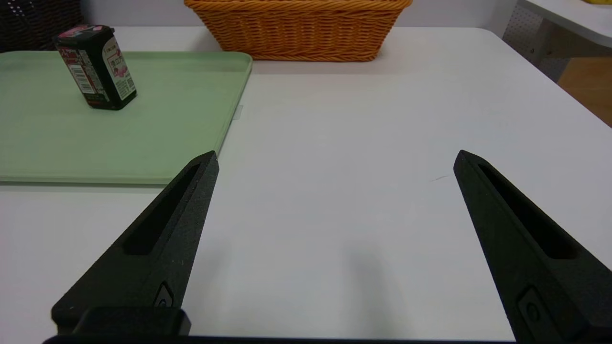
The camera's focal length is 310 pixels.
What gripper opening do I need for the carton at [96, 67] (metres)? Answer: Best guess: 0.054 m.
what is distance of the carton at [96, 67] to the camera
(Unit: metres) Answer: Roughly 0.316 m from the viewpoint.
